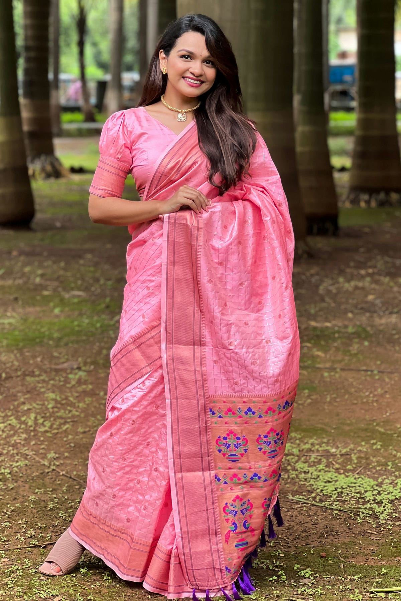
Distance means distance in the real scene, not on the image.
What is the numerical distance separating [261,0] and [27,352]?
418cm

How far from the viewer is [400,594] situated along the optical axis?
304 cm

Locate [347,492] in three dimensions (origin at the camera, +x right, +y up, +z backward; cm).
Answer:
(69, -91, -404)

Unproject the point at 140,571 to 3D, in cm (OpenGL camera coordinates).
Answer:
(-21, -95, -301)

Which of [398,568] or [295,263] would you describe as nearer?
[398,568]

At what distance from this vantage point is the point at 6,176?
11.0 meters

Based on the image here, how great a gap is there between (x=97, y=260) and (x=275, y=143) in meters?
2.44

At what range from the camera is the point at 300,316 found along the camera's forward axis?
740 cm

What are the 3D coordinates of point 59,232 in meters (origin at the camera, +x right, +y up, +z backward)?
(-1.91, 0.92, -11.59)

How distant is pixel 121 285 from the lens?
336 inches

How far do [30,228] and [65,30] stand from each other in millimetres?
49560

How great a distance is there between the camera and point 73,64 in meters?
69.6

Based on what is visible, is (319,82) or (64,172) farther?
(64,172)

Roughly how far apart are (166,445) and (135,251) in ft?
2.28

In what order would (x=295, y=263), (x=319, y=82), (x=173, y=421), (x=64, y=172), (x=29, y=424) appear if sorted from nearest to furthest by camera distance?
(x=173, y=421)
(x=29, y=424)
(x=295, y=263)
(x=319, y=82)
(x=64, y=172)

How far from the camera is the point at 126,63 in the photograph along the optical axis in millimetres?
64250

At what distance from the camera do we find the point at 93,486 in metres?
3.12

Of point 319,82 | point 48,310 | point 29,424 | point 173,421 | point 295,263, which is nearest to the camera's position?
point 173,421

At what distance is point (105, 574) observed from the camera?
319 centimetres

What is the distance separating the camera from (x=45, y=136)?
16172mm

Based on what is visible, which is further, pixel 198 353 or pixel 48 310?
pixel 48 310

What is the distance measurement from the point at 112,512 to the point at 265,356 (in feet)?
2.58

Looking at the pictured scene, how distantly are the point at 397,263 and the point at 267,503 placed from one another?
6.89 m
